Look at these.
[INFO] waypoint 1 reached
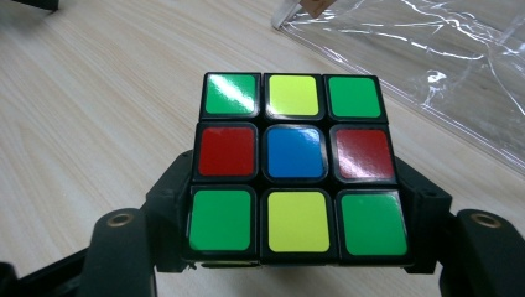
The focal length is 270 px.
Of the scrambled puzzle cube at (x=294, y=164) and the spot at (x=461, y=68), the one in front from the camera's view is the scrambled puzzle cube at (x=294, y=164).
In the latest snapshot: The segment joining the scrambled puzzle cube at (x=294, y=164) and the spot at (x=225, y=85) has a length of 3 centimeters.
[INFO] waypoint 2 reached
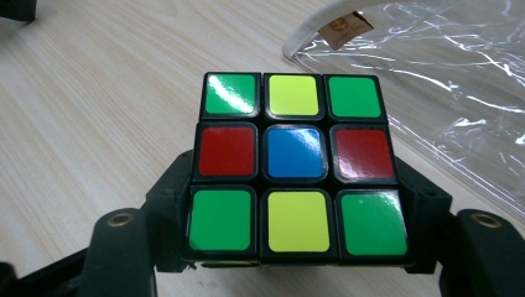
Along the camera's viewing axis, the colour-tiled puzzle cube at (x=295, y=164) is 6 centimeters out.
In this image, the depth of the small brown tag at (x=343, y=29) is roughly 16 centimeters.
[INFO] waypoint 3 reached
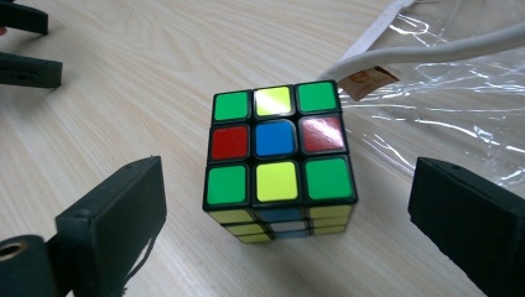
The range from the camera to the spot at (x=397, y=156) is 15 centimeters.
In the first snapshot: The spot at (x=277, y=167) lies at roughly 6 centimeters from the camera.
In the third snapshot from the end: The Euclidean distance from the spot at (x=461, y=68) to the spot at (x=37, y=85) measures 33 centimeters.
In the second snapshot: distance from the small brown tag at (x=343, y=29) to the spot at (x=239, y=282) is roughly 15 centimeters
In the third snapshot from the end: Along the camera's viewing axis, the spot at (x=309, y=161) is 6 centimeters out.
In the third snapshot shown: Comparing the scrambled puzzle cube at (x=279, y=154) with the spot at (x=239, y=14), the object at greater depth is the spot at (x=239, y=14).
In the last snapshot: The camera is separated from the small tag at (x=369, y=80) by 15 centimeters.
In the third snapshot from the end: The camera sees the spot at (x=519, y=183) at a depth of 15 centimeters.
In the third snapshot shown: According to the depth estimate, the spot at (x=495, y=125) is 15 centimeters from the camera.
